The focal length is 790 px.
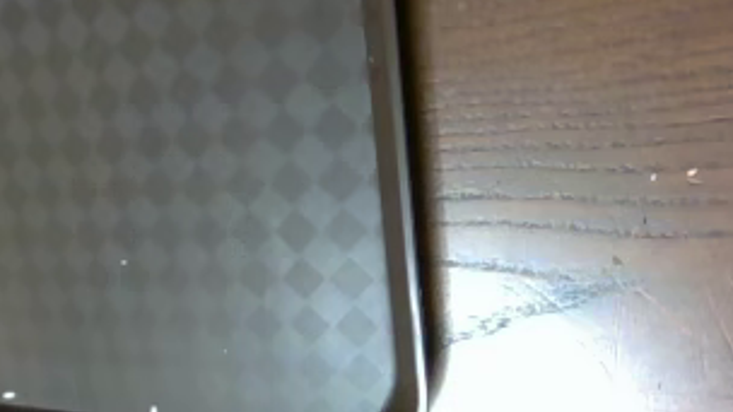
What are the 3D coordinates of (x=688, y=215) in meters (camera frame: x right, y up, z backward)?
(0.090, -0.003, -0.244)

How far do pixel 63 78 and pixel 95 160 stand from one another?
34 mm

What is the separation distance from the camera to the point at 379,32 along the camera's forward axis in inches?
9.77

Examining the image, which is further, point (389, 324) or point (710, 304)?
point (389, 324)

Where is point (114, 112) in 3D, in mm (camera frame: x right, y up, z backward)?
(-95, 36, -285)

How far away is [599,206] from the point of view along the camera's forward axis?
0.25m

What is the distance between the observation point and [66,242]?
306 millimetres

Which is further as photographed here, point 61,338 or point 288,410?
point 61,338

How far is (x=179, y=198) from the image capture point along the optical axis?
0.29 meters

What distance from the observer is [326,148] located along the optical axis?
0.27 m

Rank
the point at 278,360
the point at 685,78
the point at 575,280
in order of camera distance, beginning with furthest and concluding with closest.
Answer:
the point at 278,360 → the point at 575,280 → the point at 685,78

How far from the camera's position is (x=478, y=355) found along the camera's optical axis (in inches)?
10.72

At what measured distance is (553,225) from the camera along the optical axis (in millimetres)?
255

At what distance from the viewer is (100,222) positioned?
299 millimetres

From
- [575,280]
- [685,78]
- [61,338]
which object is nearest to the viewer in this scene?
[685,78]

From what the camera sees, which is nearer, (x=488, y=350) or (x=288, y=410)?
(x=488, y=350)

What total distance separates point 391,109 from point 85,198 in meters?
0.13

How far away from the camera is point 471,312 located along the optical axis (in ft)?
0.88

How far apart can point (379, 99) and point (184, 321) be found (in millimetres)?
118

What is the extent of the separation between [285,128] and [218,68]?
32mm

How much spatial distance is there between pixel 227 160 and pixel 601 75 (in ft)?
0.40

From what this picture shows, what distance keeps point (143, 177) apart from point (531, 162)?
0.454ft

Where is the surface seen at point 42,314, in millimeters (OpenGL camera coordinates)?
(-140, -47, -320)
